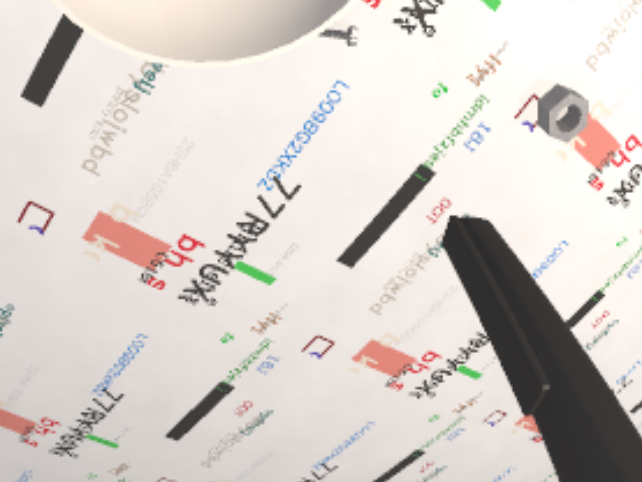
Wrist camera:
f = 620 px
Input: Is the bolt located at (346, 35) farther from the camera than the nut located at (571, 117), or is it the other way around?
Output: the nut
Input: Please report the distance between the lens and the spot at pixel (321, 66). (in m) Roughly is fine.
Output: 0.35 m
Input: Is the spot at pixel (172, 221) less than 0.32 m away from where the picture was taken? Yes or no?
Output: no
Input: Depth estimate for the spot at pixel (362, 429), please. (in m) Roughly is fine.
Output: 0.58 m
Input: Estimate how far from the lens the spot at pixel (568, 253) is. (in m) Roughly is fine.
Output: 0.49 m
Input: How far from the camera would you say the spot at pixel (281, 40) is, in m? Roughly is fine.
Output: 0.27 m
